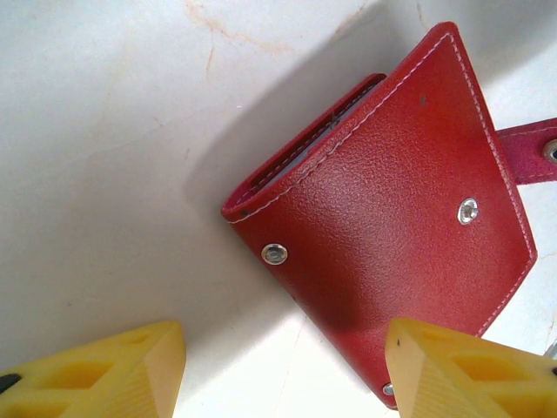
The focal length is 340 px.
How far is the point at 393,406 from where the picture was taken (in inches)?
4.88

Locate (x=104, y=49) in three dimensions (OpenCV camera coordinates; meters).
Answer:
(-0.039, -0.035, 0.075)

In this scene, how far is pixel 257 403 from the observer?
0.11 metres

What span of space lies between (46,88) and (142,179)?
2.7 centimetres

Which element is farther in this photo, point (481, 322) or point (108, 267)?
point (481, 322)

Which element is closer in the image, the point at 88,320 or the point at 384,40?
the point at 88,320

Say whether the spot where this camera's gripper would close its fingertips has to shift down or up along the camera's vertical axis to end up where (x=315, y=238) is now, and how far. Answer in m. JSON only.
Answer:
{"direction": "up", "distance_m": 0.027}

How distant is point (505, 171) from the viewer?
0.378 feet

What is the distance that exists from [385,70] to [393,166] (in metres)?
0.04

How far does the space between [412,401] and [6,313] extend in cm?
9.2

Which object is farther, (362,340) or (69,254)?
(362,340)

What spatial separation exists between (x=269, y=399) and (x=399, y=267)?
61mm

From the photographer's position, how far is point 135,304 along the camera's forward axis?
0.09 m

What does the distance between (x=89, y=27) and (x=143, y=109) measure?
1.9 cm

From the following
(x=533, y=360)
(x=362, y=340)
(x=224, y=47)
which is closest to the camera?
(x=533, y=360)

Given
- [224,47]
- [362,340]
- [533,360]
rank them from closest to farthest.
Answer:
1. [533,360]
2. [224,47]
3. [362,340]

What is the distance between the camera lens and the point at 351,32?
10.4 cm

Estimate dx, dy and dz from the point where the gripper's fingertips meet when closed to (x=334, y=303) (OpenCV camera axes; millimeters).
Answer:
(15, -7, 6)

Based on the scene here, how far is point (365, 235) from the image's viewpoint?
96 millimetres

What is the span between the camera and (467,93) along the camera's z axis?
0.330 feet

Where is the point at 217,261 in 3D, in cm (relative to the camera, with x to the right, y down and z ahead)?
(-1.7, 1.5, 9.6)

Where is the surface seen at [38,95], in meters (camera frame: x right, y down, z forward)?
(-0.050, -0.024, 0.071)

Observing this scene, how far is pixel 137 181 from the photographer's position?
0.08 metres

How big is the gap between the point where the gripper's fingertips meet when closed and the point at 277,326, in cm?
1.6

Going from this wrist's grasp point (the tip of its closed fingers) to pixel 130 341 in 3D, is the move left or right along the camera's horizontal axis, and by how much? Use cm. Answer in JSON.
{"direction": "left", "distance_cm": 3.5}

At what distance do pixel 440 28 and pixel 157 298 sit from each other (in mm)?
106

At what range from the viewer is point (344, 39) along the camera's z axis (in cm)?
10.3
